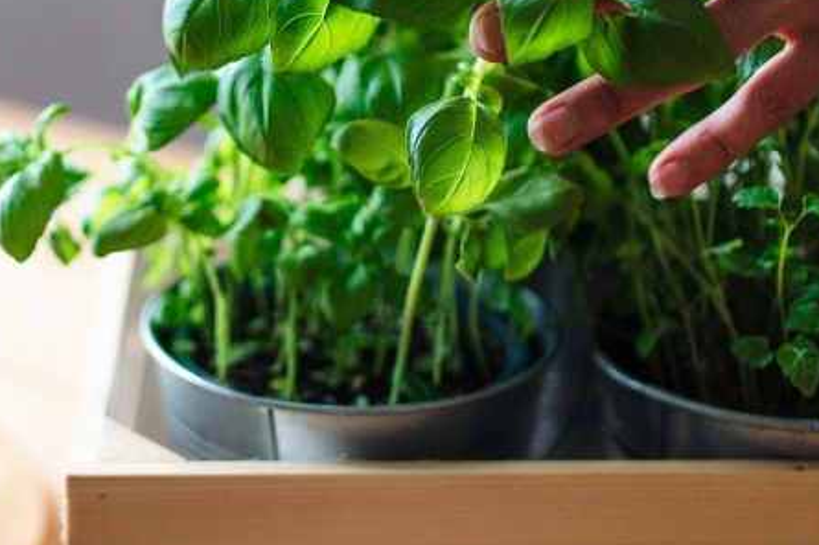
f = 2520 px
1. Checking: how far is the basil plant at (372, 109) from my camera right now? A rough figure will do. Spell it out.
Seventy-two centimetres.
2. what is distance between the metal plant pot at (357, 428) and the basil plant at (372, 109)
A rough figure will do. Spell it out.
Nine centimetres.
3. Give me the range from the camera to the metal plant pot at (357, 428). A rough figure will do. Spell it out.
Seventy-one centimetres.
